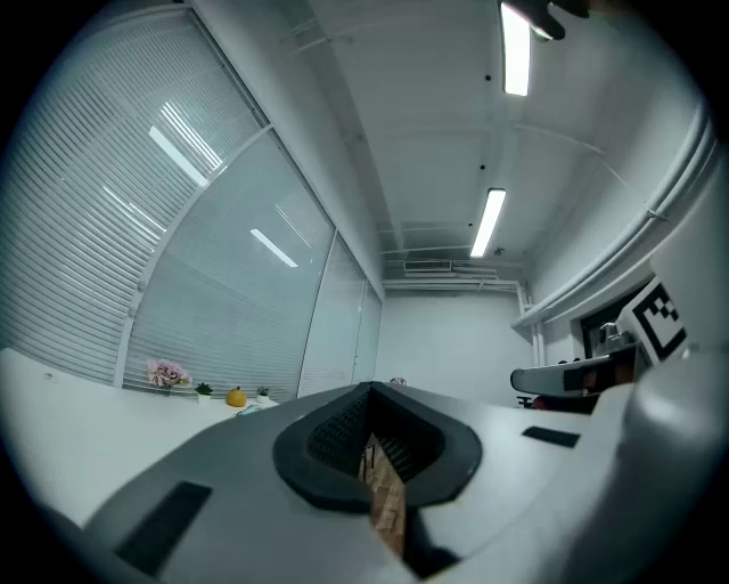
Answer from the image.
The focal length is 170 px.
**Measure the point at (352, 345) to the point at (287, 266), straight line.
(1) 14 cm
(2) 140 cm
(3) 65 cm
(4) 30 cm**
(2) 140 cm

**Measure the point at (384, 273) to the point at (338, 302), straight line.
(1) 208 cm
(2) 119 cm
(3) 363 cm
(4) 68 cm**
(1) 208 cm

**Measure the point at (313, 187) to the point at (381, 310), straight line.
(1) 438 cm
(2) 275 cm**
(2) 275 cm

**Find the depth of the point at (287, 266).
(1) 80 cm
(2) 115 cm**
(2) 115 cm

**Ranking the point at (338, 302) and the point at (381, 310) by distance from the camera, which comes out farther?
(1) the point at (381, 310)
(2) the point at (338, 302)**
(1) the point at (381, 310)

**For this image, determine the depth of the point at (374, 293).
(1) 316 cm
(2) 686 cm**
(1) 316 cm

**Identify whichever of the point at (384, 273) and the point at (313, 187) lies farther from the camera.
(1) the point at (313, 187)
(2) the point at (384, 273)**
(2) the point at (384, 273)

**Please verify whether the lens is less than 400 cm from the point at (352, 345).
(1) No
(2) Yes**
(2) Yes

